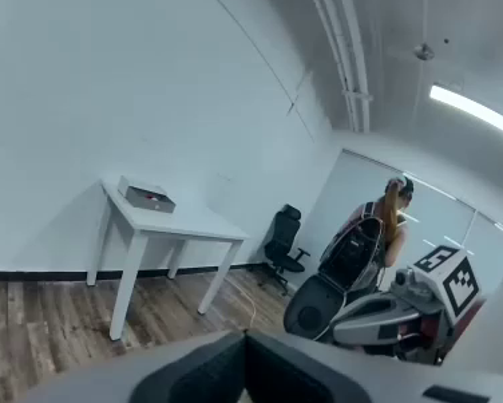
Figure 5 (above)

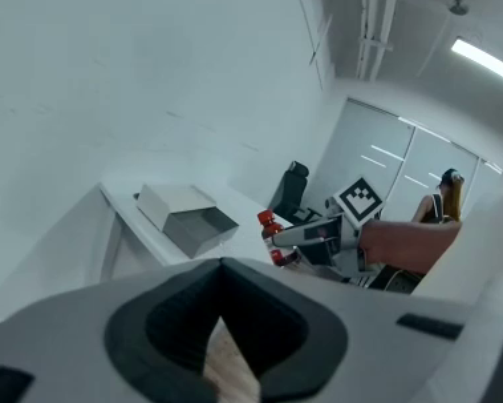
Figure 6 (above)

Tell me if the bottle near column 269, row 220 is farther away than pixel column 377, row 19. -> Nope.
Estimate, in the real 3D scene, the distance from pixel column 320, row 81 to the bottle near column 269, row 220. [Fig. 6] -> Looks like 7.5 ft.
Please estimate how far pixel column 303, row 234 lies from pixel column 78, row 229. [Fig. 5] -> roughly 9.3 ft
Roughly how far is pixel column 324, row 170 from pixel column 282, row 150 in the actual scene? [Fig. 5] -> Somewhere around 3.7 ft.
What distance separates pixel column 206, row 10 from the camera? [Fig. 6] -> 1.6 ft.
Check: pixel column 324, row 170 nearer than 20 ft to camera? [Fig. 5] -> Yep.
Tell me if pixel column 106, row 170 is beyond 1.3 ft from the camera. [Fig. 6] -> Yep.
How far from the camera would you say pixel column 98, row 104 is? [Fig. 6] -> 1.3 ft from the camera.
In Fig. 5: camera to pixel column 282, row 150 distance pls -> I'd estimate 7.5 ft.
